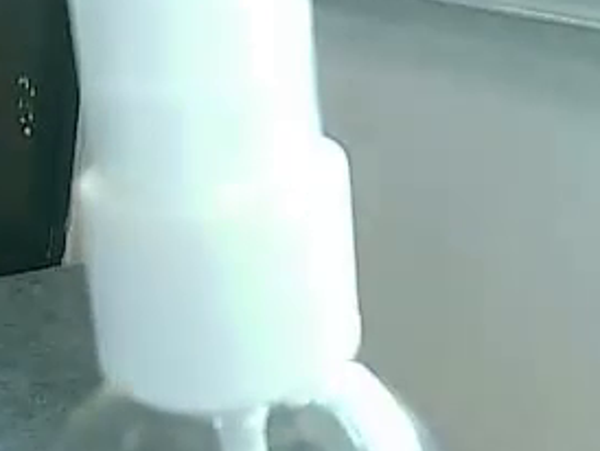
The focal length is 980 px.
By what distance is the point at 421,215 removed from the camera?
535 mm

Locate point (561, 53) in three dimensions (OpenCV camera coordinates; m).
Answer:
(0.118, -0.077, 0.477)

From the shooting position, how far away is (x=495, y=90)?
19.74 inches

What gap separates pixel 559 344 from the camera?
1.590 feet

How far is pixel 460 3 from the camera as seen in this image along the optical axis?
508 millimetres

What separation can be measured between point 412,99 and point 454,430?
176 mm

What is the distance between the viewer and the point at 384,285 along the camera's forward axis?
0.56 m

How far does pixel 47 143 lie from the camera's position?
737 mm

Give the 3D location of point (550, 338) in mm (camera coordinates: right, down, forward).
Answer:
(120, 55, 488)

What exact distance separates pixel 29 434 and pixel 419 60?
0.28 meters

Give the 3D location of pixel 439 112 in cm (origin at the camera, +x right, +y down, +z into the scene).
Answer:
(7.0, -5.7, 52.5)

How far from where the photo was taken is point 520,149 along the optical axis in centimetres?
49.5

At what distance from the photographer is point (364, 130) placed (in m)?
0.56

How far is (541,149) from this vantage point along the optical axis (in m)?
0.49
